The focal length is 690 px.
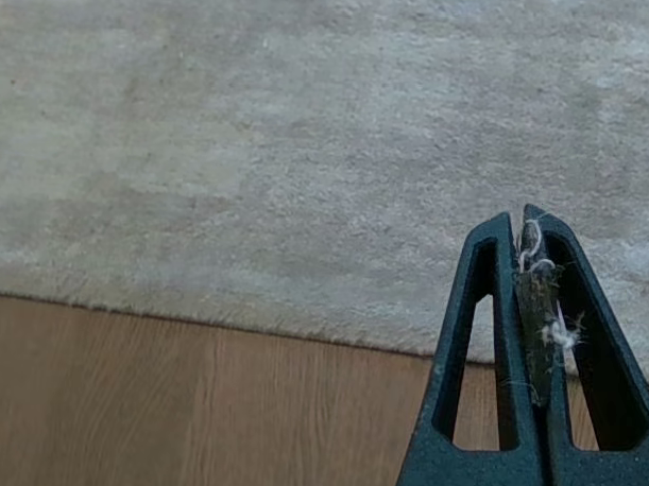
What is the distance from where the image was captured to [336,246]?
66.9cm

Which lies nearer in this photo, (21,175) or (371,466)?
(371,466)

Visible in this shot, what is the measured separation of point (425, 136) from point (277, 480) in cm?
35.3

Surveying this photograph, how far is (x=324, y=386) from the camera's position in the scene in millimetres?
646

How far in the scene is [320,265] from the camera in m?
0.67

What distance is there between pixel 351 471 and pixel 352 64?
1.306 feet

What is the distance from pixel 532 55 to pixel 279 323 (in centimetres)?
36.4

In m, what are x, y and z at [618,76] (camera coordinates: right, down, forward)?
(0.292, -0.167, 0.655)

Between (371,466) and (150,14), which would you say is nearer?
(371,466)

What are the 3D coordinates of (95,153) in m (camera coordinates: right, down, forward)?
(-0.220, -0.087, 0.736)

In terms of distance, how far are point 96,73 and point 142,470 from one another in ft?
1.30

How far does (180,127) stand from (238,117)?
5.8 cm

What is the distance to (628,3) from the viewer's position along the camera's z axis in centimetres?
67.2

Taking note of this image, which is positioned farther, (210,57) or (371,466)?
(210,57)

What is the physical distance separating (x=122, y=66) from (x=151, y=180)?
0.13m

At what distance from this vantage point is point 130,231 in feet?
2.33

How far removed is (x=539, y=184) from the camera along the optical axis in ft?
2.11

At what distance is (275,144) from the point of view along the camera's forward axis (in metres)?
0.70

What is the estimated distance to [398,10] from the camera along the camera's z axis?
2.355 ft

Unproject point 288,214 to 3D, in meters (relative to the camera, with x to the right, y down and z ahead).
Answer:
(-0.032, -0.026, 0.685)

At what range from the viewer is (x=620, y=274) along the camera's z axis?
601mm
